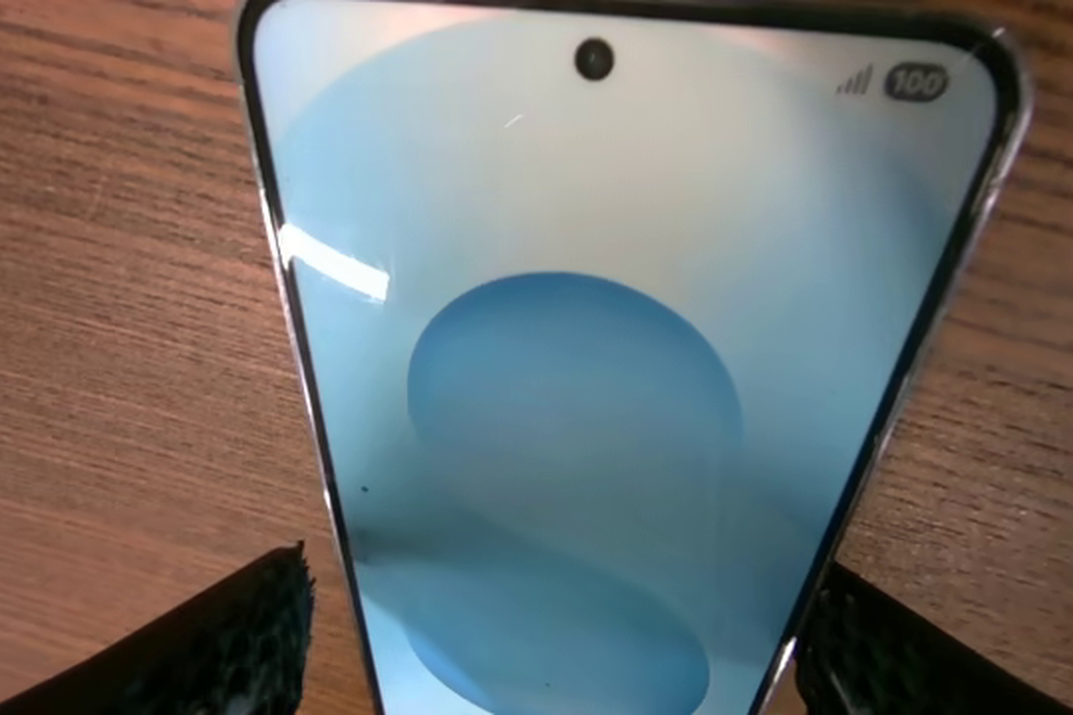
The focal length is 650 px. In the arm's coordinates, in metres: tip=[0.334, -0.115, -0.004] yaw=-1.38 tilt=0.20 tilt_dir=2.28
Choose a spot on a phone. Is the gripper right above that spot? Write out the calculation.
Phone: at (626, 207)
Going straight down, the gripper lands at: (553, 583)
Gap right in the image ≈ 0.007 m
Gap up in the image ≈ 0.059 m
Image right, in the arm's axes = (cos(yaw), sin(yaw)) = (cos(-1.38), sin(-1.38)) = (0.190, -0.982)
Image up, in the arm's axes = (-sin(yaw), cos(yaw)) = (0.982, 0.190)
Move = gap right × image right + gap up × image up = 0.007 × (0.190, -0.982) + 0.059 × (0.982, 0.190) = (0.059, 0.004) m
Goal = tip + move = (0.334, -0.115) + (0.059, 0.004) = (0.393, -0.111) m
Distance to move = √(0.059² + 0.004²) = 0.059 m
Lined up (within 0.02 m)? 0.059 ≥ 0.02, so no
